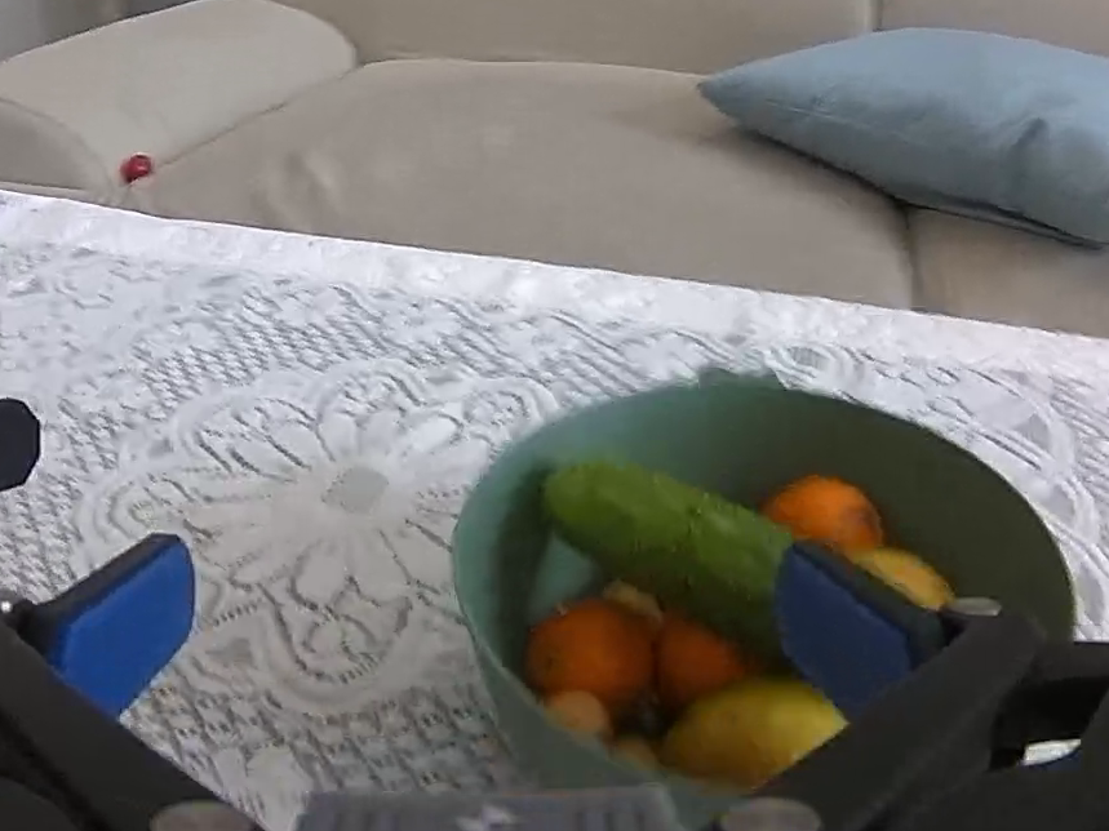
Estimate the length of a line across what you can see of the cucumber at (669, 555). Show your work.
Physical size ≈ 3.6 cm
Edges: (649, 591), (706, 492)
Apparent size = √((706 − 649)² + (591 − 492)²) = 114 px
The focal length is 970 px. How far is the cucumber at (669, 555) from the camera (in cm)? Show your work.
Distance from the camera = focal length × physical size ÷ apparent size = 970 × 3.6 ÷ 114 = 30.6 cm
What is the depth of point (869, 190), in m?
0.847
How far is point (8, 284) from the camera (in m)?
0.669
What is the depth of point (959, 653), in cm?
7.8
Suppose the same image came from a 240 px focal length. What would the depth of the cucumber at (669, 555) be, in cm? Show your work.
Distance from the camera = focal length × physical size ÷ apparent size = 240 × 3.6 ÷ 114 = 7.6 cm
